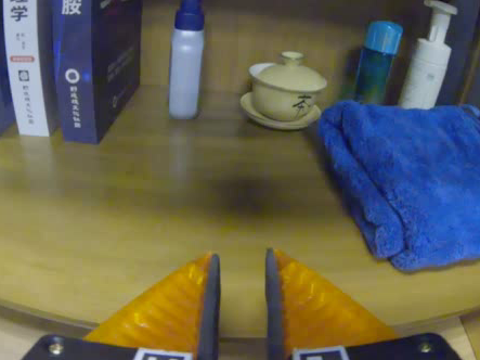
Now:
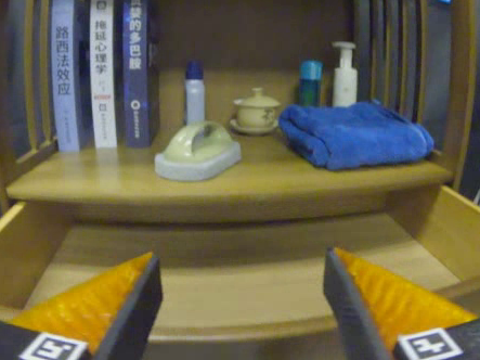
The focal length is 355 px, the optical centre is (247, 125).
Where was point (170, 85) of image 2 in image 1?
[157, 26]
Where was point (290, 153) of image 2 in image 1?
[333, 199]
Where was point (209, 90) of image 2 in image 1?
[214, 42]
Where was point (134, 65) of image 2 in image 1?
[71, 8]
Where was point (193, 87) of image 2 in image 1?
[185, 42]
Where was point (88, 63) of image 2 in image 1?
[1, 3]
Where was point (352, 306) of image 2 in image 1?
on the gripper
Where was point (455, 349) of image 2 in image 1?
on the gripper
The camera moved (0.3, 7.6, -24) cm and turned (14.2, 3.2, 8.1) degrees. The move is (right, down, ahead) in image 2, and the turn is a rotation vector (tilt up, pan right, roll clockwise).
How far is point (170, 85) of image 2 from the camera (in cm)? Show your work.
Same point in image 1: (157, 26)
Lens distortion: too large to triangulate
Depth by eye: about 65.2 cm
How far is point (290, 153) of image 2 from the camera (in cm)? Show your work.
Same point in image 1: (333, 199)
Lens distortion: too large to triangulate
Depth by eye: about 49.0 cm
